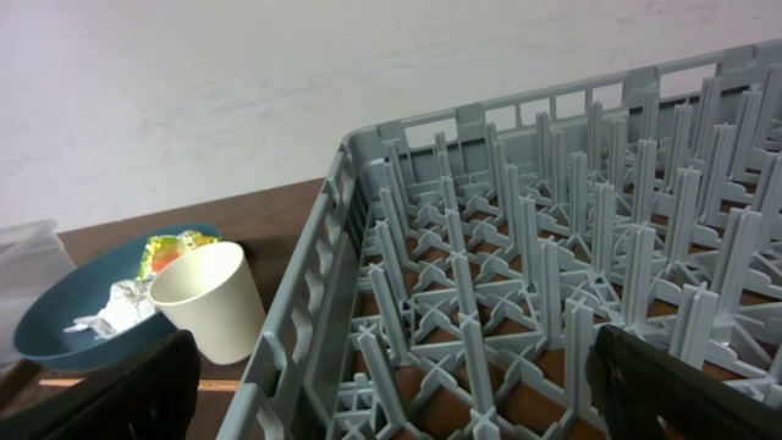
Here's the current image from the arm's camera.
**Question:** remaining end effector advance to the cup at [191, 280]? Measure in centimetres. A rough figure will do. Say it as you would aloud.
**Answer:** twenty-two centimetres

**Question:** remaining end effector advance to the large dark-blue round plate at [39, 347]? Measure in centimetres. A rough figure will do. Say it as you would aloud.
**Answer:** twenty-one centimetres

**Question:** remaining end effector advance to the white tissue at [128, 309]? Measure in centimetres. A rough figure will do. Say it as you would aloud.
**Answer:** twenty-five centimetres

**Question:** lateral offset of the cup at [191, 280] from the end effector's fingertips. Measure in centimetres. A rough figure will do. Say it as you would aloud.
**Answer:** seventeen centimetres left

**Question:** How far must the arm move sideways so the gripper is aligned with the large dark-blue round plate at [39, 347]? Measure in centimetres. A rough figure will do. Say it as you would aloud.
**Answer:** thirty-three centimetres left

